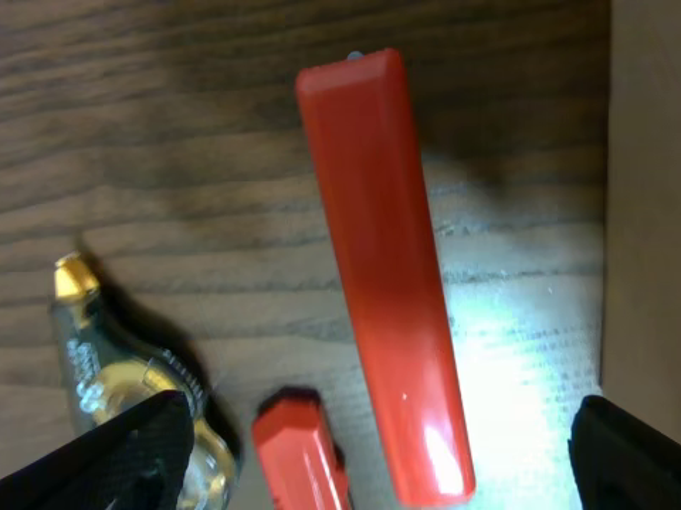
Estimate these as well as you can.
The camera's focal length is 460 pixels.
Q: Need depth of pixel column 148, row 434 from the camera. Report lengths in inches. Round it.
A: 3
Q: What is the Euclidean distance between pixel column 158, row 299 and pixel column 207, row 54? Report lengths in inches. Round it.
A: 3
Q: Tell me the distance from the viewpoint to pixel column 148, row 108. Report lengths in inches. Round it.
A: 5
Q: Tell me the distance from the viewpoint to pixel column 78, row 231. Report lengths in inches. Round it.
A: 6
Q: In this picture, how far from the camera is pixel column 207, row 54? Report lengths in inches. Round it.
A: 5
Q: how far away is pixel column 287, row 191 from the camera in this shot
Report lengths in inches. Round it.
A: 5
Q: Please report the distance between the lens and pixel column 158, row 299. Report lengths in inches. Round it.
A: 6
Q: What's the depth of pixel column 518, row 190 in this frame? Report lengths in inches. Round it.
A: 5
